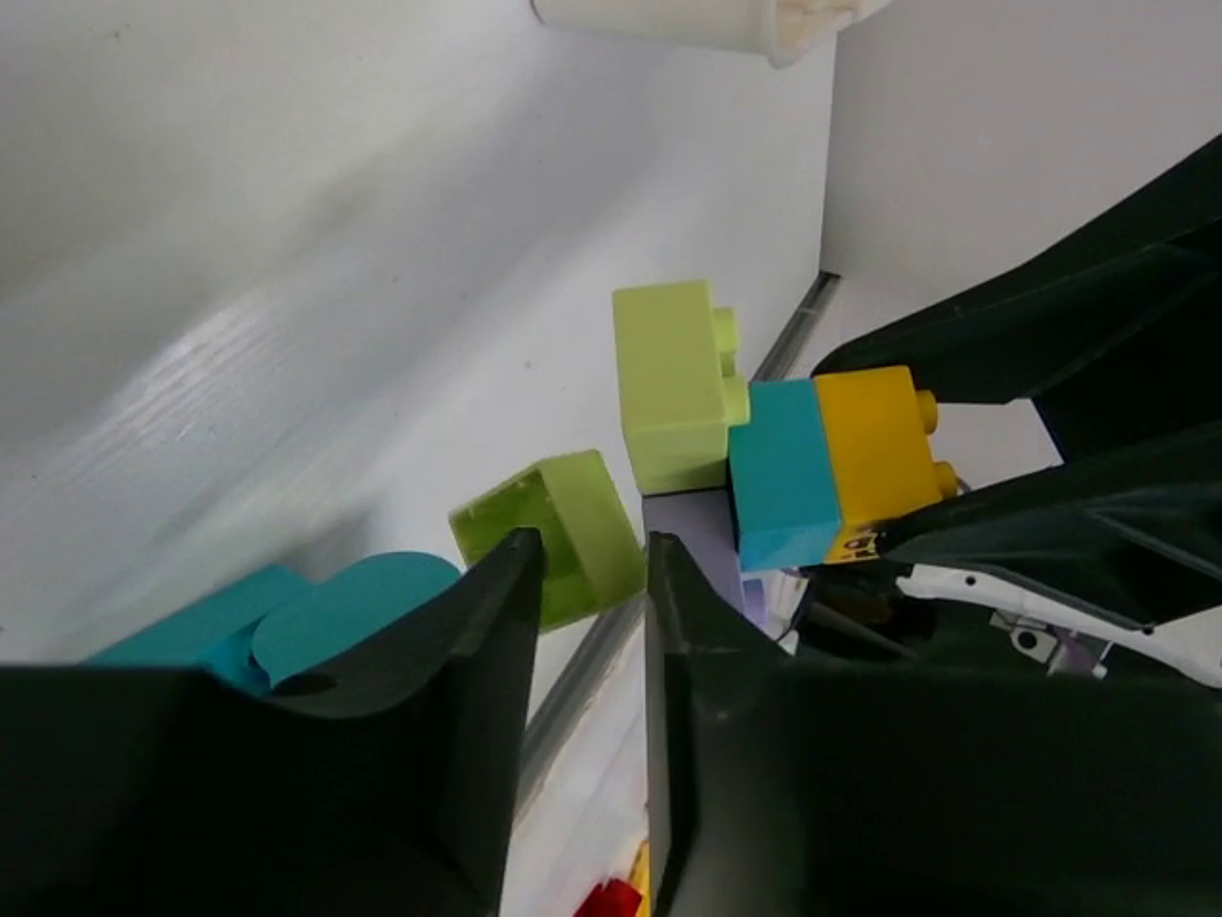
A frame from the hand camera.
Input: is the pale green brick seen at (674, 383) too wide for a gripper opening of 1cm?
Output: Yes
Input: Ignoring horizontal offset, is the pale green brick seen at (674, 383) down or up from the purple brick seen at (697, 533) in the frame?
Output: up
